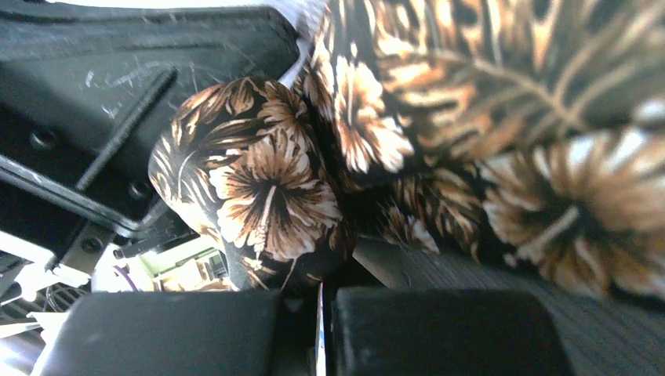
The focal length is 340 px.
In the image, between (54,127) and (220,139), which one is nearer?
(220,139)

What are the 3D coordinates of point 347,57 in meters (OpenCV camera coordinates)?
(0.003, -0.025, 0.062)

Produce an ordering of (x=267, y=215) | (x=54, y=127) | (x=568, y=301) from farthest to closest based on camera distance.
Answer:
(x=54, y=127) > (x=267, y=215) > (x=568, y=301)

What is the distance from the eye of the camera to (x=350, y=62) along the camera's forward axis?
0.203 ft

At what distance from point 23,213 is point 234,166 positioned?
0.249 feet

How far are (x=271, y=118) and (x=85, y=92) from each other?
0.192 ft

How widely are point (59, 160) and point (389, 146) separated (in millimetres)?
101

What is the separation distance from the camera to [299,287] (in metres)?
0.08

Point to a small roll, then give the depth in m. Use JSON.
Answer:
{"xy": [259, 196], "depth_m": 0.078}

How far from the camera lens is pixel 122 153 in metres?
0.11

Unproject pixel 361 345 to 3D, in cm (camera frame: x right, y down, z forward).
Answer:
(0.3, 1.4, 3.1)

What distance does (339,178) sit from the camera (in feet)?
0.28

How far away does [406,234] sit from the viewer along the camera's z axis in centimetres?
8.2

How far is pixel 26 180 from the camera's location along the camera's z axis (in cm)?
9.8

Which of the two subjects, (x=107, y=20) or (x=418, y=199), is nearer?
(x=418, y=199)

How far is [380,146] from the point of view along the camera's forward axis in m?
0.06

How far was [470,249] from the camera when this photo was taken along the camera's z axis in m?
0.06
